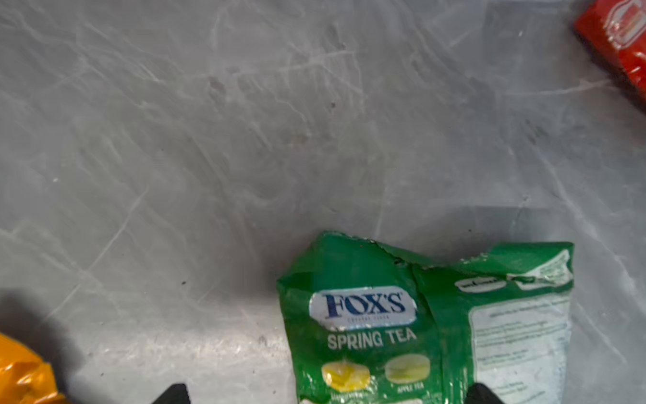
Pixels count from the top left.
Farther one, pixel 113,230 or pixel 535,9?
pixel 535,9

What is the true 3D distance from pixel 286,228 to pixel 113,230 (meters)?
0.07 m

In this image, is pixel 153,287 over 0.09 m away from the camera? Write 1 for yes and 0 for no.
1

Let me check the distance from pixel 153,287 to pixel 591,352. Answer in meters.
0.23 m

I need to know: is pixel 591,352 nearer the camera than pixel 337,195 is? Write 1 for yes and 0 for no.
0

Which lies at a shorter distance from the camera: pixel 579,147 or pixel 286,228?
pixel 286,228

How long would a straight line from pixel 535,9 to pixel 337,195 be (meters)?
0.12 m

